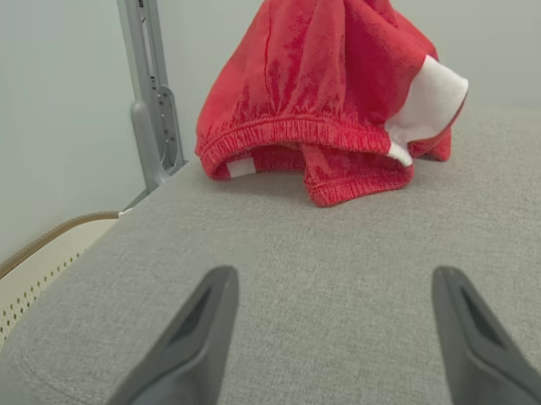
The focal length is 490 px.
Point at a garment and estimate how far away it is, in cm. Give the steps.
Location: (334, 101)
Edges: (251, 23), (388, 189)
Size in the image = sqrt((388 - 251)**2 + (189 - 23)**2) = 215 px
Actual size ~ 14.8 cm
Distance from the camera = focal length * actual size / size in the image = 490 * 14.8 / 215 = 33.7 cm
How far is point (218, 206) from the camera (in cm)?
35.4
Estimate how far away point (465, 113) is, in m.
0.500
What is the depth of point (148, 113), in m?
0.907
